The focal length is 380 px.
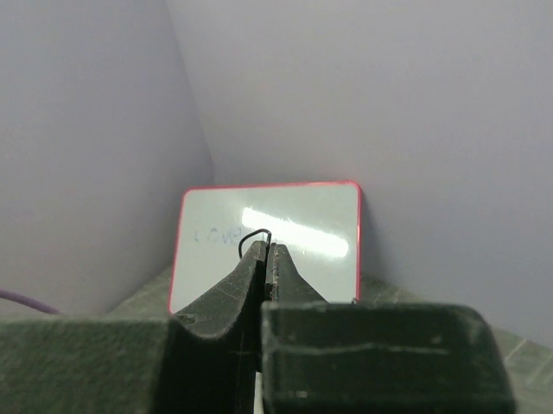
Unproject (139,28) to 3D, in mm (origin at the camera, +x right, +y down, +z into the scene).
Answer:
(-289, -379, 792)

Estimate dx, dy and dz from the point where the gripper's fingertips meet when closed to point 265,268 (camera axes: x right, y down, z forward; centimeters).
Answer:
(-0.1, 0.1, -3.3)

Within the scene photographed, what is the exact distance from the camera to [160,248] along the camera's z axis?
0.986 m

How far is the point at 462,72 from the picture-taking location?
0.529 m

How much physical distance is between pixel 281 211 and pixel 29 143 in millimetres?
490

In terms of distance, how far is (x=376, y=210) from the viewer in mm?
762

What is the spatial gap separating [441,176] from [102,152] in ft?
2.210

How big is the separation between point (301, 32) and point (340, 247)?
40.8 cm

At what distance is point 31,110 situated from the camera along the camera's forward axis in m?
0.673

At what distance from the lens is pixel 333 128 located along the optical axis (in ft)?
2.383

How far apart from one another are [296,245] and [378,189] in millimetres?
198

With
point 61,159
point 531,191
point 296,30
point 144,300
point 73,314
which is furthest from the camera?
point 144,300

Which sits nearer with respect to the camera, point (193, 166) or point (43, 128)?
point (43, 128)

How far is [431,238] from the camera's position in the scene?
27.79 inches

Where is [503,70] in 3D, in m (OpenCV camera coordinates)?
(0.307, -0.185, 0.495)

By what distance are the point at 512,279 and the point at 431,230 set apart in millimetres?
157

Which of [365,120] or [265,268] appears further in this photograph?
[365,120]

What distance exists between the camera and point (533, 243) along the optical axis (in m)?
0.586

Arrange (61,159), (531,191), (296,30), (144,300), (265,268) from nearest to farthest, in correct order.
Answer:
(265,268) → (531,191) → (296,30) → (61,159) → (144,300)

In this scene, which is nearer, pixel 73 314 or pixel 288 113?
pixel 288 113

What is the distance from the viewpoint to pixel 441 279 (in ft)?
2.419

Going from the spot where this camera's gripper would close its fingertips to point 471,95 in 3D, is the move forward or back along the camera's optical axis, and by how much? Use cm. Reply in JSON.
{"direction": "forward", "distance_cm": 38.7}

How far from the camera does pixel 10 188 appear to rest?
68.0 centimetres

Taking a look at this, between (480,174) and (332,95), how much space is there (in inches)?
11.42

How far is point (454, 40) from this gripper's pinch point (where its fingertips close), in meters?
0.511

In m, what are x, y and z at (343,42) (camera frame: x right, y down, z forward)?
(0.112, -0.276, 0.622)

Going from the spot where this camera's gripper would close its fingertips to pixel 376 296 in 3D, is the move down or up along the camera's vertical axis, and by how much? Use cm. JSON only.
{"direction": "down", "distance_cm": 17.7}
